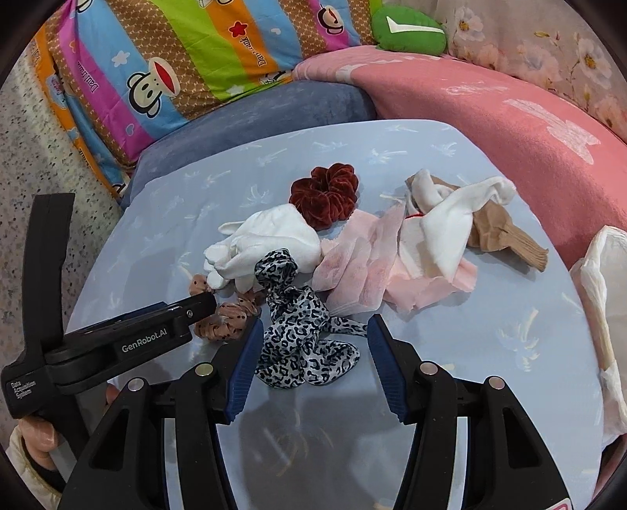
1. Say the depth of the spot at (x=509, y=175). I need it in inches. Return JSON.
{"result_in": 11.6}
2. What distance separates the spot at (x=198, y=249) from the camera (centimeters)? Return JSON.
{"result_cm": 24.4}
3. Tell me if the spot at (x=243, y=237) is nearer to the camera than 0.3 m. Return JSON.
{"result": true}
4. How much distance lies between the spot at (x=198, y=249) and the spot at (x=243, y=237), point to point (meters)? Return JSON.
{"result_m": 0.104}
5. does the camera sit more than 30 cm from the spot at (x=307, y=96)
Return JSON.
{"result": true}
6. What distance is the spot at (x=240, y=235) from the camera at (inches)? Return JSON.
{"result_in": 7.1}
